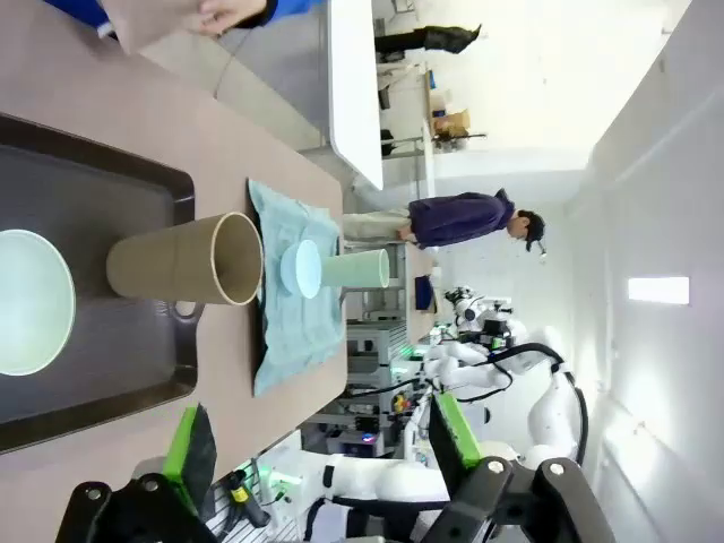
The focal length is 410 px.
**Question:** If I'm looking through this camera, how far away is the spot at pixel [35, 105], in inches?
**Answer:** about 11.5 inches

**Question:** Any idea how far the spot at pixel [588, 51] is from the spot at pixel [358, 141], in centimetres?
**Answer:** about 368.6 centimetres

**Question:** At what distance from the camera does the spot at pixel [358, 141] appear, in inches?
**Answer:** about 53.4 inches

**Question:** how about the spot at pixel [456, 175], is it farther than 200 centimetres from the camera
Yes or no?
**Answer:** yes

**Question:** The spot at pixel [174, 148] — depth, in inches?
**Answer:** about 19.9 inches

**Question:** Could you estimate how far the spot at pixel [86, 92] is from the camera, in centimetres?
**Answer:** about 35.4 centimetres

